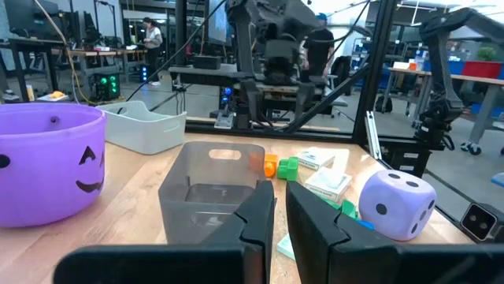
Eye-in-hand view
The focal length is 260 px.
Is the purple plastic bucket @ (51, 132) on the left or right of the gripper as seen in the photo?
left
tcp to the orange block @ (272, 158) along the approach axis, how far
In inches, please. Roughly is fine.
15
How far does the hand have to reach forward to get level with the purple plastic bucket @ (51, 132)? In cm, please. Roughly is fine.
18
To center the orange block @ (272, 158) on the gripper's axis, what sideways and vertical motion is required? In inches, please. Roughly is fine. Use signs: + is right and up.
(1, -6)
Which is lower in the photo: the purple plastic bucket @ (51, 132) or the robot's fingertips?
the robot's fingertips
